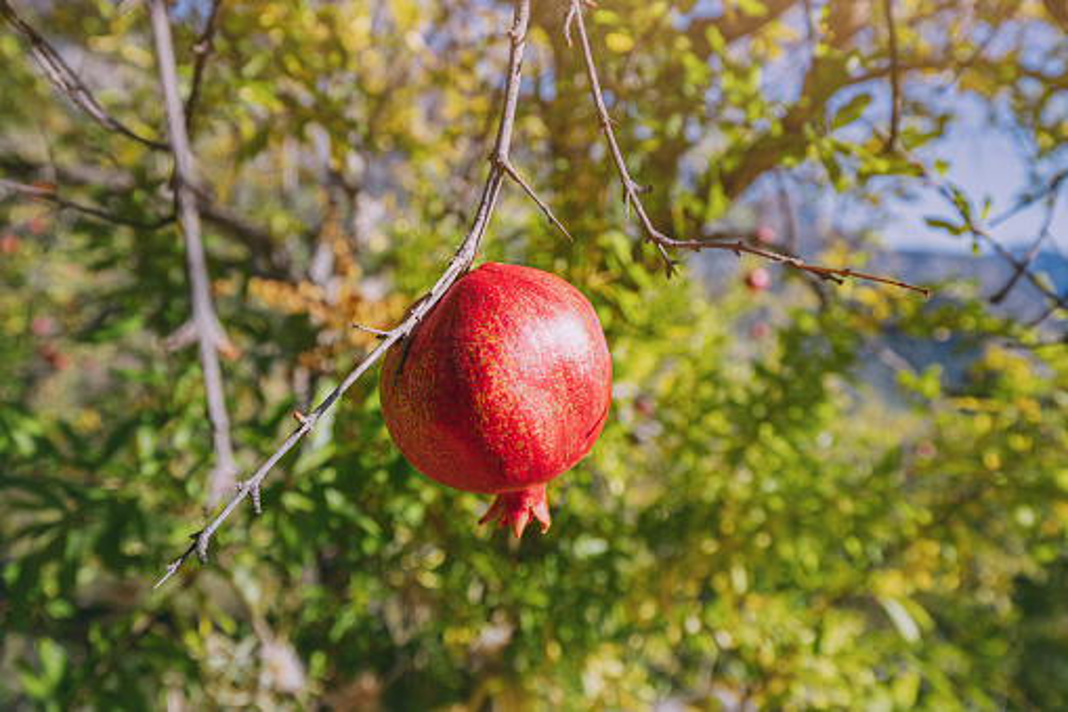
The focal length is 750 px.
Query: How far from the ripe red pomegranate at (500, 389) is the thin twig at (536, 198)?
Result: Roughly 7.2 centimetres.
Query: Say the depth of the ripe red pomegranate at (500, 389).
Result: Roughly 27.8 centimetres.
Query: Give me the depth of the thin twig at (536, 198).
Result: Roughly 25.2 centimetres.
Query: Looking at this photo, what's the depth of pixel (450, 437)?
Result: Roughly 28.6 centimetres.
